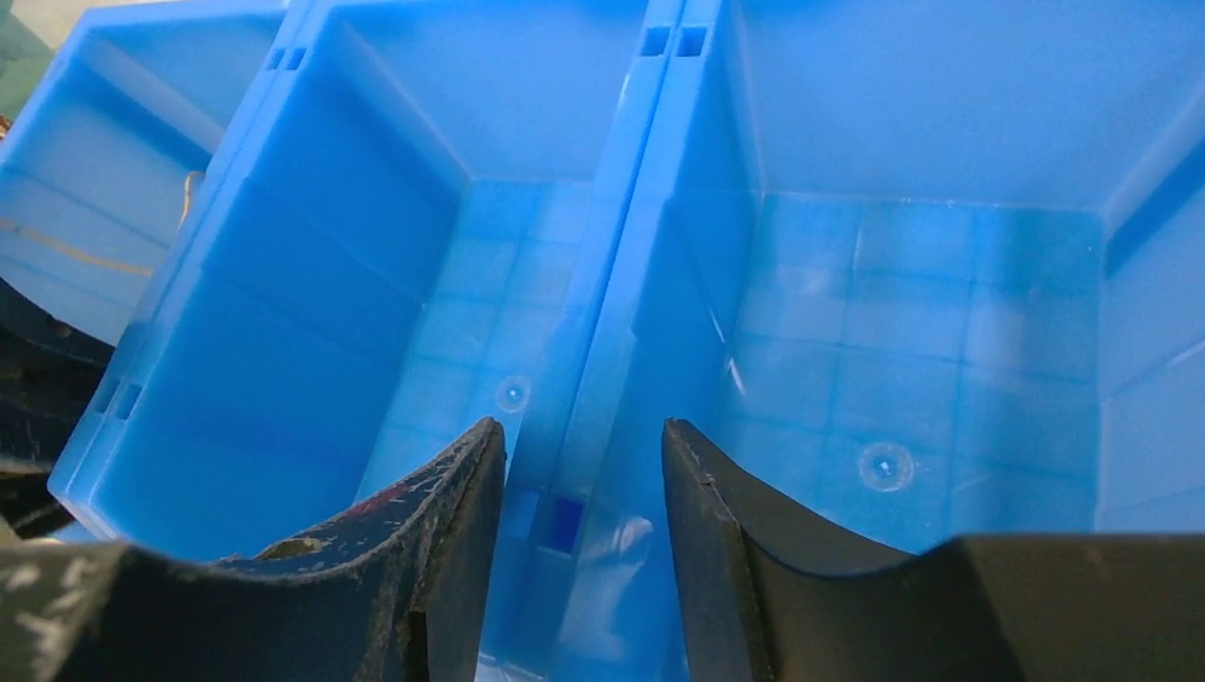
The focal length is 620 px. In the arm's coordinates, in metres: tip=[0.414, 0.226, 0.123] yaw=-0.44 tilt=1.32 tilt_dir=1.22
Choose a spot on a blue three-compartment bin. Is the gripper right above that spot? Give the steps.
Blue three-compartment bin: pixel (809, 226)
Where the gripper would land: (586, 429)
Offset right in the picture: about 0.065 m
Offset up in the picture: about 0.110 m
Picture right, in the arm's axes = (cos(yaw), sin(yaw)) = (cos(-0.44), sin(-0.44)) = (0.905, -0.426)
Picture up, in the arm's axes = (-sin(yaw), cos(yaw)) = (0.426, 0.905)
Move = offset right * picture right + offset up * picture up = 0.065 * (0.905, -0.426) + 0.110 * (0.426, 0.905) = (0.106, 0.072) m
New position = tip + move = (0.414, 0.226) + (0.106, 0.072) = (0.520, 0.298) m
Distance to move = sqrt(0.106^2 + 0.072^2) = 0.128 m
Lined up (within 0.02 m)? 0.128 >= 0.02, so no
